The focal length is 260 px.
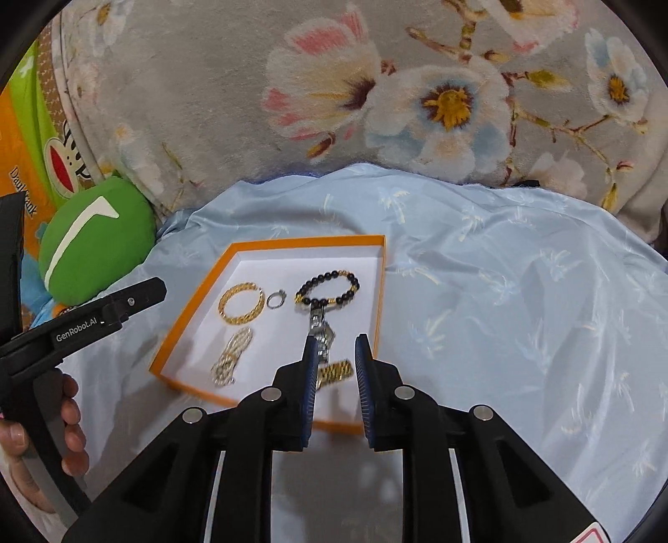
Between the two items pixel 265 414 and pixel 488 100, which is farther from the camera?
pixel 488 100

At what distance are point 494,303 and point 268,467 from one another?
0.241m

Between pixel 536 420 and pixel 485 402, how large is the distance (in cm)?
5.0

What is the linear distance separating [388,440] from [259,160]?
0.432m

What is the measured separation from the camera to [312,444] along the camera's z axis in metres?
0.161

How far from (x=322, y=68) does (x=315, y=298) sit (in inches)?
11.39

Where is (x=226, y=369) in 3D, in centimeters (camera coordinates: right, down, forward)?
(-10.1, 8.2, 21.5)

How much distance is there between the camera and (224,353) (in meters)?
0.227

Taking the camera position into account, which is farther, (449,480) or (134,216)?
(134,216)

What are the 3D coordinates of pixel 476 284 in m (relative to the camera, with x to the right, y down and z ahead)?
(0.144, 0.004, 0.238)

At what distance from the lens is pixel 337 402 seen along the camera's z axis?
0.184m

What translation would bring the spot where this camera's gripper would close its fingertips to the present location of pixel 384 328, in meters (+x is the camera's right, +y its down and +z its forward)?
(0.043, 0.007, 0.101)

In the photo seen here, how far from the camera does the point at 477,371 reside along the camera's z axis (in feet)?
0.582

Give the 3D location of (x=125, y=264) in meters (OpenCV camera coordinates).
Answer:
(-0.436, -0.033, 0.407)

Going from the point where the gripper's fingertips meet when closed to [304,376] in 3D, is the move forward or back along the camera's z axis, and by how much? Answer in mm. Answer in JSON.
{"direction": "back", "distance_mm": 41}

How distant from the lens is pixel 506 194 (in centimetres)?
31.0

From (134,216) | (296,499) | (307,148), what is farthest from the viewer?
(134,216)

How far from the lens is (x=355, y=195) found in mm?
316

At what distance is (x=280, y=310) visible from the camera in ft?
0.875

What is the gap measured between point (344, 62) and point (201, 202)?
377 mm

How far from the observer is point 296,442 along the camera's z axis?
6.4cm

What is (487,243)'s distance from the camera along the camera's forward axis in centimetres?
25.8

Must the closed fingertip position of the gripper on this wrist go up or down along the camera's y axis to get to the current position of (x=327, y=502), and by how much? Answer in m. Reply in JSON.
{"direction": "down", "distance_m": 0.111}

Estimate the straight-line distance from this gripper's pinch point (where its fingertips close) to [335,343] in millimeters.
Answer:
98

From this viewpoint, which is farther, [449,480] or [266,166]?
[266,166]

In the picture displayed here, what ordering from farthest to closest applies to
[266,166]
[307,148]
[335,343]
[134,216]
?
[134,216] > [266,166] > [307,148] > [335,343]

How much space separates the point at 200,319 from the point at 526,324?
0.346 m
